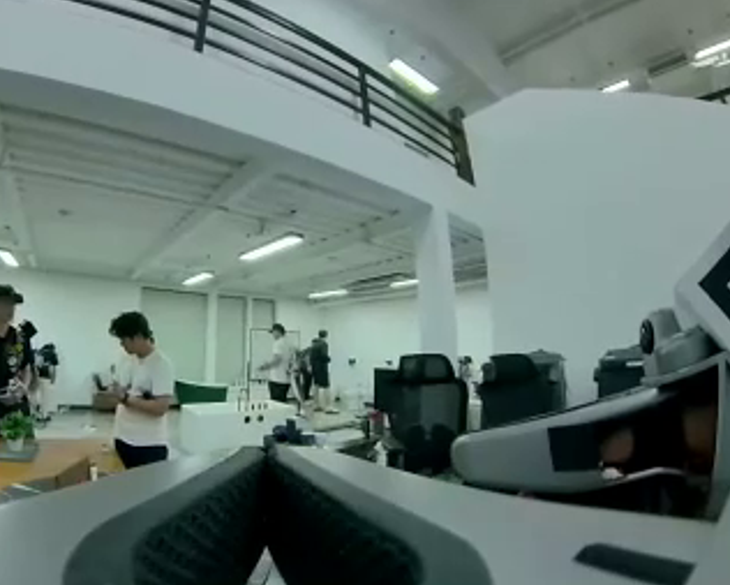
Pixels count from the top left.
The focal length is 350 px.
Input: What distance separates the spot at pixel (380,218) from the camera (meters)?
Output: About 4.18 meters.
Input: So how far away from us is the spot at pixel (453,169) in this picture (meters)?
Output: About 4.00 meters.
Input: distance from camera to the spot at pixel (24,160) (meters)?
Output: About 1.89 meters.
Input: Compute the depth of the spot at pixel (84,394) in camera coordinates. Measure in meters.
Output: About 4.52 meters.
Input: hey which is further back, the spot at pixel (539,204) or the spot at pixel (162,54)
Output: The spot at pixel (539,204).
